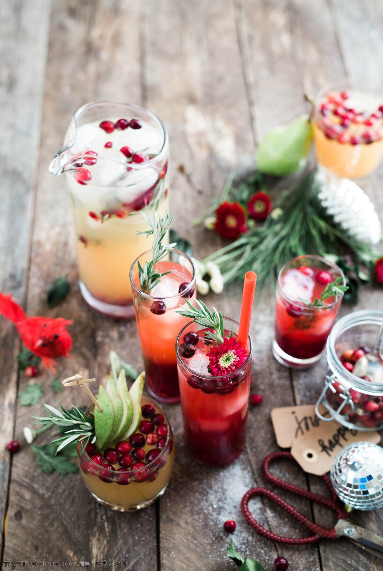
### narrower than 0.71 inches, the rosemary sprig at (157,249)?
(A) No
(B) Yes
A

### What is the longest dimension of the glass tumbler with red drink at (305,309)?
(A) 4.6 inches
(B) 2.5 inches
(C) 1.3 inches
A

### Set the gripper width for the glass pitcher: how wide is it?
(A) 4.8 inches
(B) 14.8 inches
(C) 8.4 inches
A

### Determine whether the tall glass with red drink at (213,398) is wider than 1.1 inches.
(A) Yes
(B) No
A

